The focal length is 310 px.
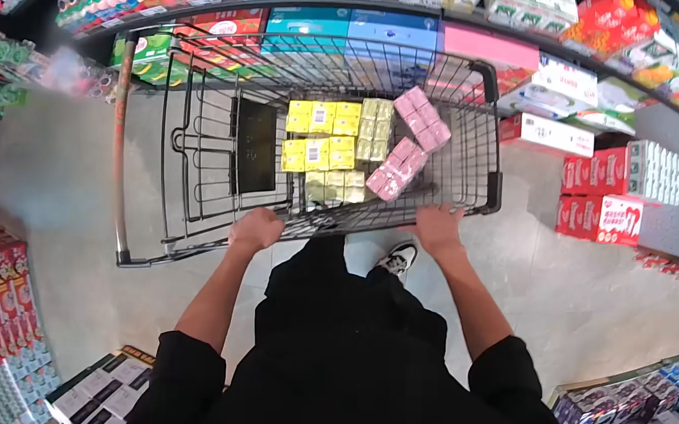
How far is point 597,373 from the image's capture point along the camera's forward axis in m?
1.15

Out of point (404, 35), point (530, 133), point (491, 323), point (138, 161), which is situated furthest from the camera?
point (138, 161)

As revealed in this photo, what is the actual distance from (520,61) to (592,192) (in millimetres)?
658

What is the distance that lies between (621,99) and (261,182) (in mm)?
1187

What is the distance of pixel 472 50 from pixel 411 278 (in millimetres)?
882

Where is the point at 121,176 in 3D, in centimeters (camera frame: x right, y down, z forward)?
(-40.1, -6.0, 45.5)

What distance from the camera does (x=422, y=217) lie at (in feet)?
1.72

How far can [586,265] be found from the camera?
1.15 metres

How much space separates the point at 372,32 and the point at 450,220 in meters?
0.61

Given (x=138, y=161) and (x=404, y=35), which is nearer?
(x=404, y=35)

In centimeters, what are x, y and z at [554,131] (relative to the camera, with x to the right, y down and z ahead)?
(78.0, -29.7, 90.2)

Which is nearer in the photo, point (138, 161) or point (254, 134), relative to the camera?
point (254, 134)

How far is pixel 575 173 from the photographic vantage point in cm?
101.3

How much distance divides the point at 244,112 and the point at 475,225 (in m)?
1.00

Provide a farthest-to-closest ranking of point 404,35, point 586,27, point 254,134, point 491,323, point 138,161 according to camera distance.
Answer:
point 138,161
point 404,35
point 254,134
point 586,27
point 491,323

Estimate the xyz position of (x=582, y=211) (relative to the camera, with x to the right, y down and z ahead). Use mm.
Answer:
(963, 2, 951)

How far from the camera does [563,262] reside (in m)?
1.16

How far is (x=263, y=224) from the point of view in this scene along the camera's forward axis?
1.700 feet

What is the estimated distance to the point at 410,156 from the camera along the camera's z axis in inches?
28.00

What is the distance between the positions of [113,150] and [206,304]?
1.094ft

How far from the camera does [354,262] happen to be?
1189 millimetres

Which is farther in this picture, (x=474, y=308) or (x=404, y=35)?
(x=404, y=35)

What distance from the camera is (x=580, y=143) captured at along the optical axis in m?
0.88
